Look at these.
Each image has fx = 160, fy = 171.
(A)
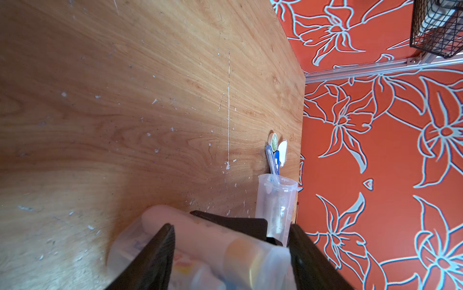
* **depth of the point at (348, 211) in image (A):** 67.7 centimeters
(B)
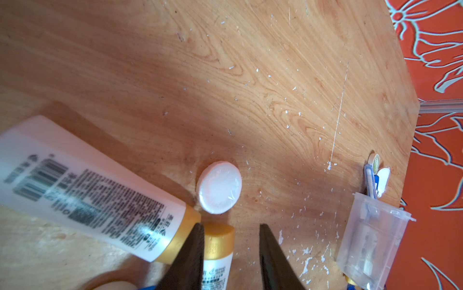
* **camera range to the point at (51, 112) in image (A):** 10.6 centimeters
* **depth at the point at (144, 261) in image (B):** 12.9 centimeters
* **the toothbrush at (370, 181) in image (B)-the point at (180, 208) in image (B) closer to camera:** the point at (180, 208) in image (B)
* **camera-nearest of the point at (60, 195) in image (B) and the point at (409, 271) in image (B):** the point at (60, 195) in image (B)
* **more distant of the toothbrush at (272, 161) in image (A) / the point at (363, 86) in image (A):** the point at (363, 86) in image (A)
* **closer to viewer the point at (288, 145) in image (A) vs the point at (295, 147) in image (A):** the point at (288, 145) in image (A)
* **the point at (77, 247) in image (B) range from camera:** 10.6 centimeters
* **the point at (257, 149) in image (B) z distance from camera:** 18.4 centimeters
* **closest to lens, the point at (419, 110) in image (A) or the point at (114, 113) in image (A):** the point at (114, 113) in image (A)
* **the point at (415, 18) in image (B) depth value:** 39.3 centimeters
